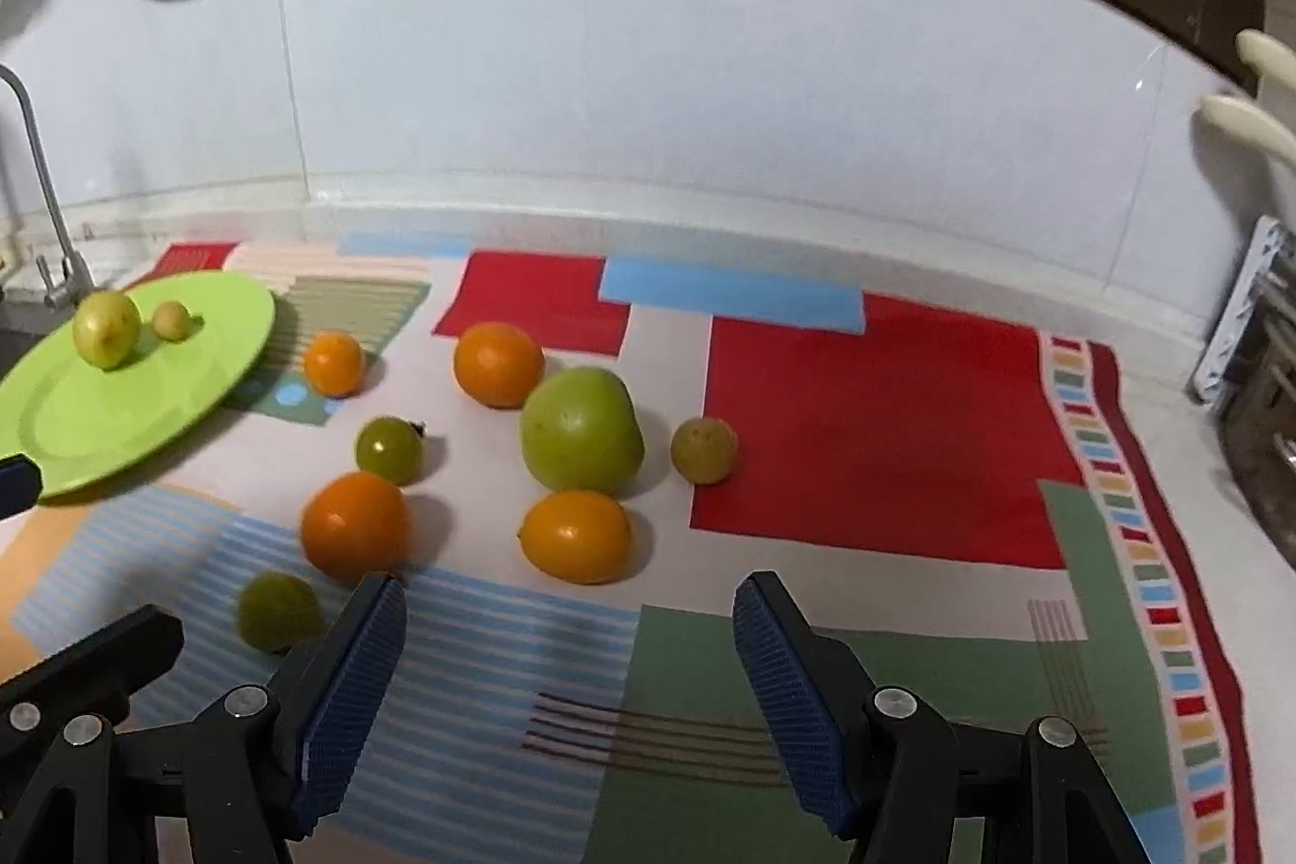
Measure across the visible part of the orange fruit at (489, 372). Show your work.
True size ~ 3.7 cm
Endpoints: (472, 396), (521, 330)
Size in the image = sqrt((521 - 472)**2 + (396 - 330)**2) = 82 px
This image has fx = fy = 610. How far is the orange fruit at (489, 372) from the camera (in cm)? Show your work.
Distance from the camera = focal length * true size / size in the image = 610 * 3.7 / 82 = 27.5 cm
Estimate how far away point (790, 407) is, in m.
0.28
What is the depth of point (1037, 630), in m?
0.17
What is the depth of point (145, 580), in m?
0.20
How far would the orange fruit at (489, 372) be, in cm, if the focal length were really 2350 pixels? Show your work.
Distance from the camera = focal length * true size / size in the image = 2350 * 3.7 / 82 = 106.0 cm
